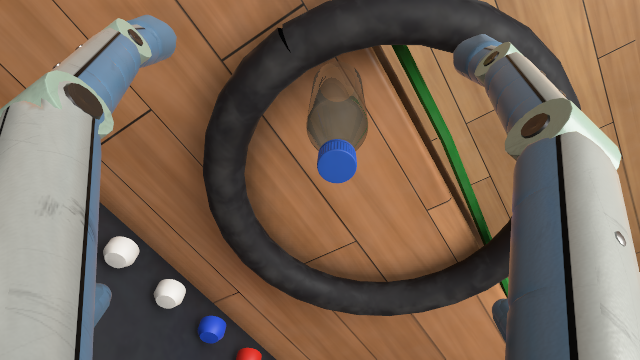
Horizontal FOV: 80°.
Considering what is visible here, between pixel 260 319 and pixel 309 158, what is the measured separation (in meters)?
0.364

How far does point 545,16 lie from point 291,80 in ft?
3.649

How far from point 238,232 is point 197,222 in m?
0.101

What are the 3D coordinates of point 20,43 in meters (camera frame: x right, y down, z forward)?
(-0.361, -0.165, 0.463)

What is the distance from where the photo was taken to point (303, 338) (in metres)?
0.751

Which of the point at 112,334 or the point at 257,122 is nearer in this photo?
the point at 257,122

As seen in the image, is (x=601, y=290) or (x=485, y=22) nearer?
(x=601, y=290)

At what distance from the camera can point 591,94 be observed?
1.302 metres

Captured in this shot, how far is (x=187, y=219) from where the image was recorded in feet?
1.971

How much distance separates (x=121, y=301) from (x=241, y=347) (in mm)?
260

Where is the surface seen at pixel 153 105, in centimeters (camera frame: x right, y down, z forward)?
(-21.7, -9.7, 50.0)

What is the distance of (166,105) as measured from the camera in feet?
1.637

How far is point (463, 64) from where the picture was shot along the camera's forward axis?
132mm

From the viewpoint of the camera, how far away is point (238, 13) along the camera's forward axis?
1.428ft

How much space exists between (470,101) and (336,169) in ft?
3.852

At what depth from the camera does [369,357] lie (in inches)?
30.54

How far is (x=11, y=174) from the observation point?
0.052 metres

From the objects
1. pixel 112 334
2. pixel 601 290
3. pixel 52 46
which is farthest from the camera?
pixel 112 334

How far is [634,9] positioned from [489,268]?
1.120 m

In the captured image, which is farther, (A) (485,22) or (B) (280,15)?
(B) (280,15)

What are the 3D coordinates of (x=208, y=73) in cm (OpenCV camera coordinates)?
(-13.8, -13.1, 47.4)

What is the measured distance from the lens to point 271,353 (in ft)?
2.565

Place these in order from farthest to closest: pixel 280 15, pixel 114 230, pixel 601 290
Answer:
pixel 114 230, pixel 280 15, pixel 601 290
